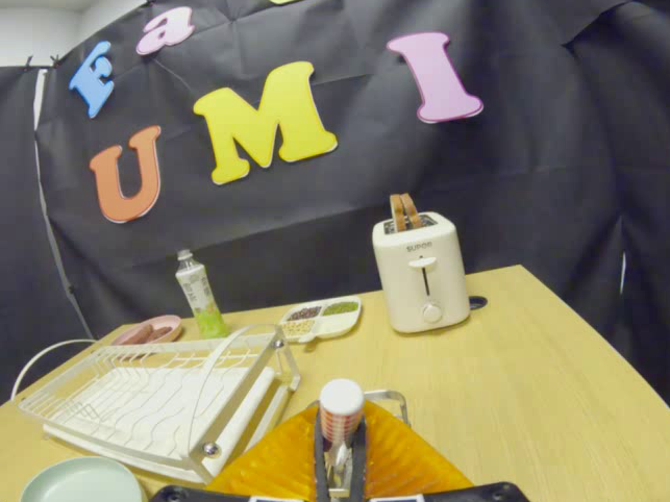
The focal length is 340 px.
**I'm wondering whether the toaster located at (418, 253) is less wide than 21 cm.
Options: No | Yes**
Yes

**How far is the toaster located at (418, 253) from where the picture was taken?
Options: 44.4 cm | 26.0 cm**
44.4 cm

